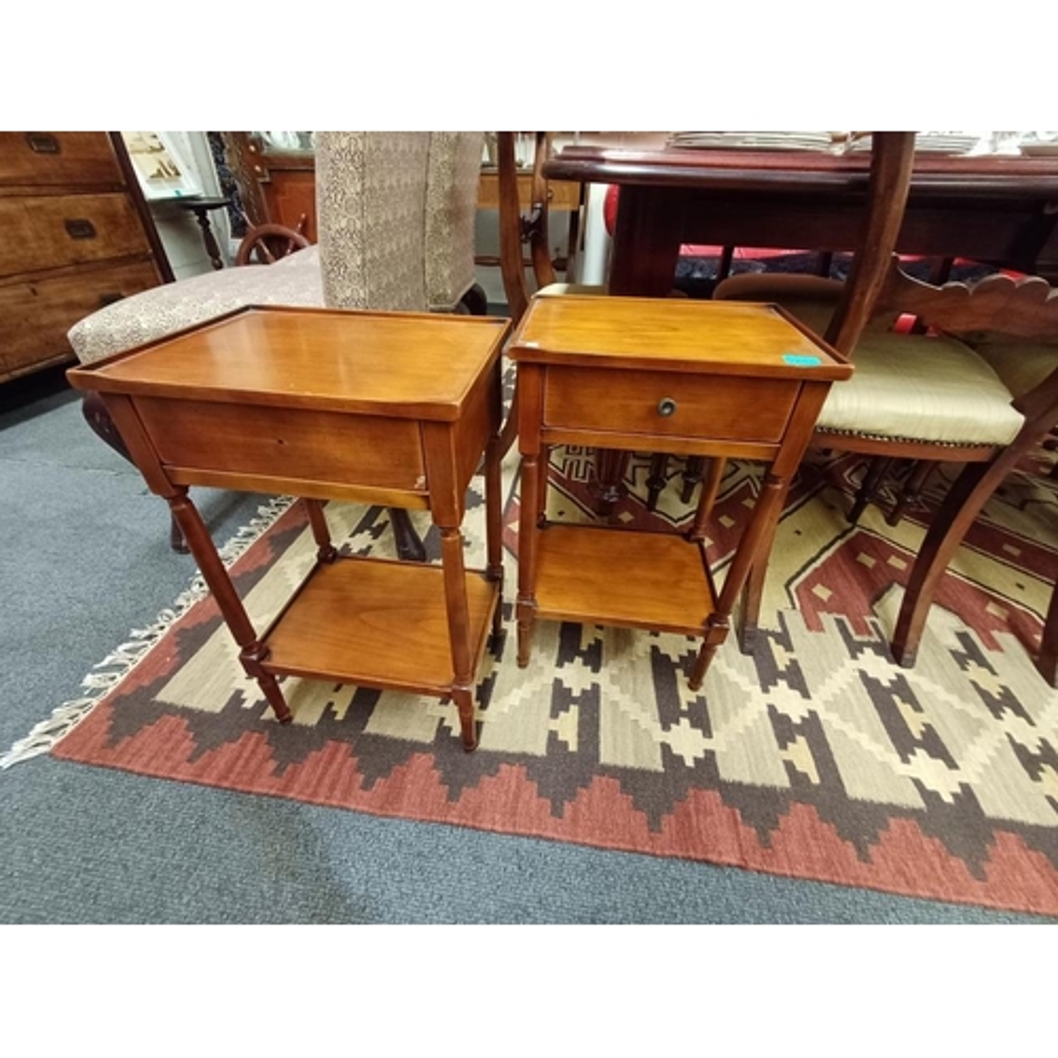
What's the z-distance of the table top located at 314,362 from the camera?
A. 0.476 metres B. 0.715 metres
B.
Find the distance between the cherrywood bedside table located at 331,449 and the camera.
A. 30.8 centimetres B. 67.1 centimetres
B.
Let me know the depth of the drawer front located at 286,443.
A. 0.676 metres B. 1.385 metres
A.
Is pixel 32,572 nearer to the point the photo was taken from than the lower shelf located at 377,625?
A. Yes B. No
B.
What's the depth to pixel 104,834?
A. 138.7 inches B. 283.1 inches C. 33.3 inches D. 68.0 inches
C.
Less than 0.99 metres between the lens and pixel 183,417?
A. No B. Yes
B.
